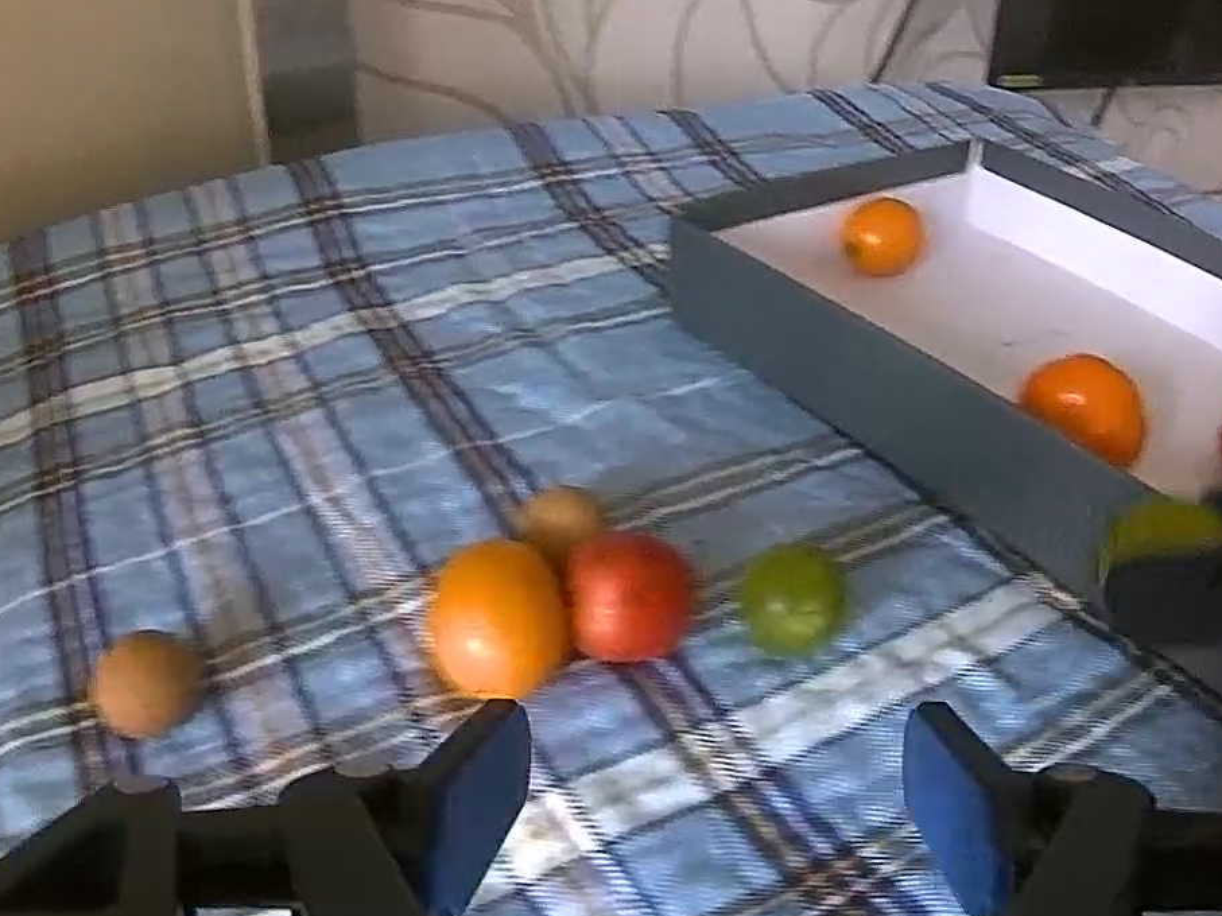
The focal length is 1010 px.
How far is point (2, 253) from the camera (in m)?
0.329
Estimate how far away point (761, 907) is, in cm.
18.3
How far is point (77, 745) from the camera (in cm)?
19.6
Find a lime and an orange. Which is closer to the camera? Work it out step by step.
Lime: pixel (791, 587), depth ≈ 22.6 cm
Orange: pixel (1075, 394), depth ≈ 26.3 cm
Compare the depths: 22.6 < 26.3
Answer: lime
